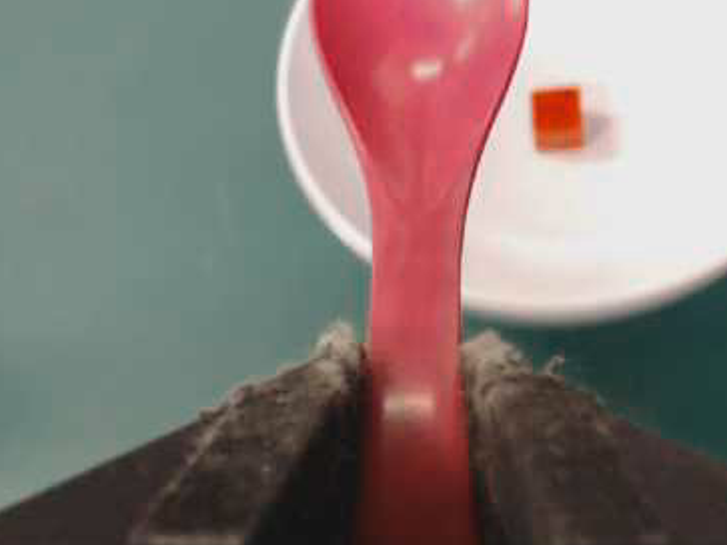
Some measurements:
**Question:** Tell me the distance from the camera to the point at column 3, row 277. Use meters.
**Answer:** approx. 0.428m

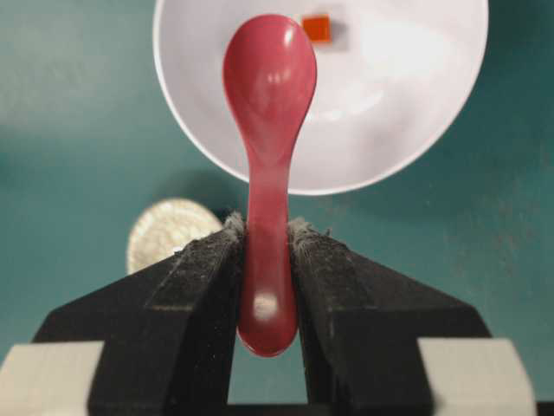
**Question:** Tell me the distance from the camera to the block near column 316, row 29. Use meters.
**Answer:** approx. 0.300m

